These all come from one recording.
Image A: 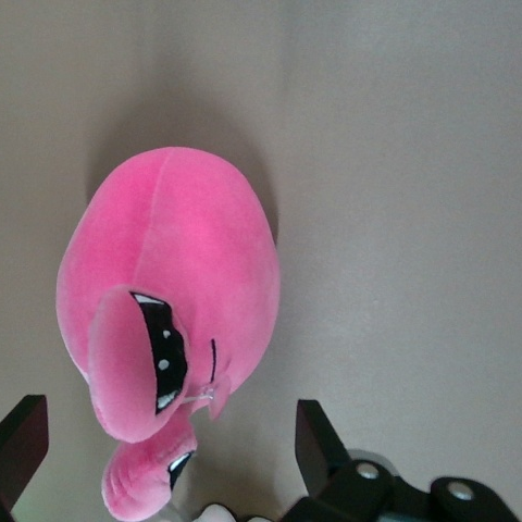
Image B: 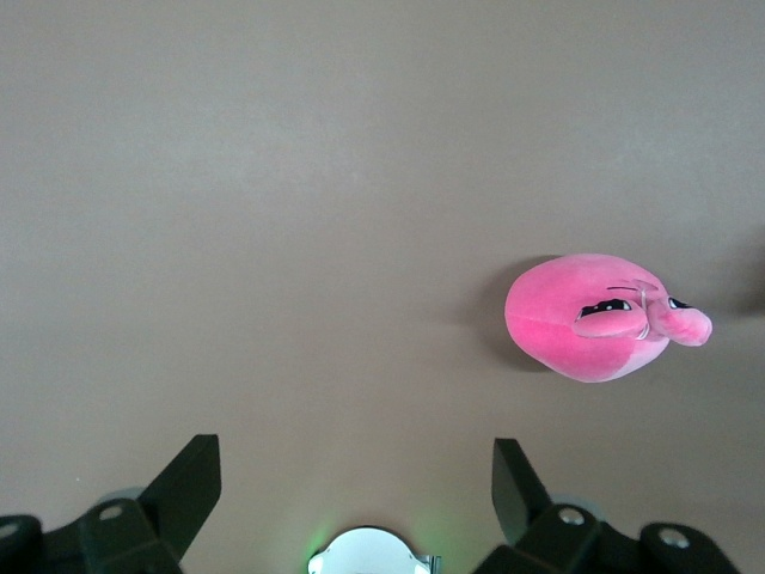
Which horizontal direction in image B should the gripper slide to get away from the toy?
Left
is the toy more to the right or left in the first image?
Left
